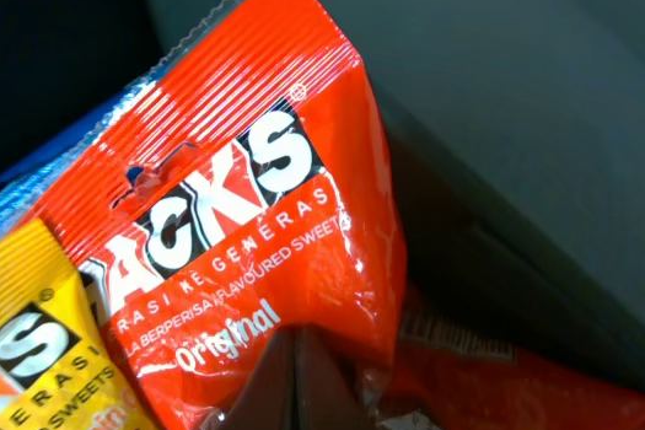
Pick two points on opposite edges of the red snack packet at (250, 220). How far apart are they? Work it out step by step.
Actual size: about 8.3 cm
Opposite edges: (97, 316), (384, 137)
Size in the image = sqrt((384 - 97)^2 + (316 - 137)^2) = 338 px
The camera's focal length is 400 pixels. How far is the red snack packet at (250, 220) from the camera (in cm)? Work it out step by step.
Distance from the camera = focal length * actual size / size in the image = 400 * 8.3 / 338 = 9.8 cm
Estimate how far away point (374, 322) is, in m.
0.087
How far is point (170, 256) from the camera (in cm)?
9.5
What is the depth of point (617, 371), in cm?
10.3
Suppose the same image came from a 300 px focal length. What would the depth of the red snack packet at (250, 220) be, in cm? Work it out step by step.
Distance from the camera = focal length * actual size / size in the image = 300 * 8.3 / 338 = 7.4 cm
